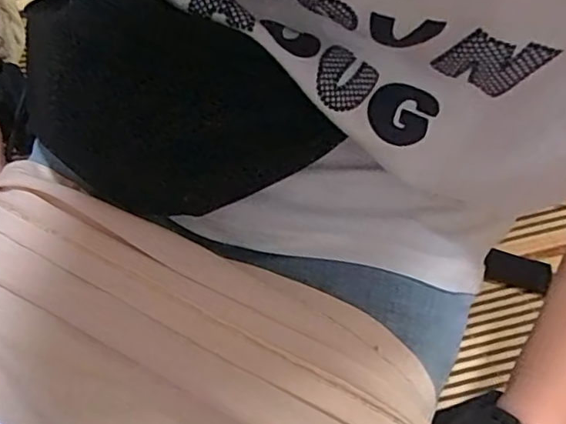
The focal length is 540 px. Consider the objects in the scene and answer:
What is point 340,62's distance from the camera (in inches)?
11.04

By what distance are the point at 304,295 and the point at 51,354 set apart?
14.3cm

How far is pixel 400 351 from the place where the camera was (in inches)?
12.48

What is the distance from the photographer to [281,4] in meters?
0.290

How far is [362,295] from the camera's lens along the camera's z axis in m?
0.326

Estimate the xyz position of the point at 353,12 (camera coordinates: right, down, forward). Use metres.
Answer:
(0.027, -0.087, 0.259)

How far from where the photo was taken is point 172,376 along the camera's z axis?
0.899 feet

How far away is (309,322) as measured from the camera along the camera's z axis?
305mm

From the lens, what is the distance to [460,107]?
0.298 meters

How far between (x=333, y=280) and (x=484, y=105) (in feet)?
0.381

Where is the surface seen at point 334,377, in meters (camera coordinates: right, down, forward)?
(0.024, 0.086, 0.292)

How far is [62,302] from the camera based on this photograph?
0.926ft

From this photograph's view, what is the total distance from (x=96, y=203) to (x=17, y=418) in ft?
0.426

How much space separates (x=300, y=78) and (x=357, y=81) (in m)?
0.030

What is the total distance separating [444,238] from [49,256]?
0.774 ft

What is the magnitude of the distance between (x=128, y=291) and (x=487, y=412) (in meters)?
0.216

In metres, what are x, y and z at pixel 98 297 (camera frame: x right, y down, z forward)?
(-0.103, 0.048, 0.287)

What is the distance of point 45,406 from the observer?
0.857 feet
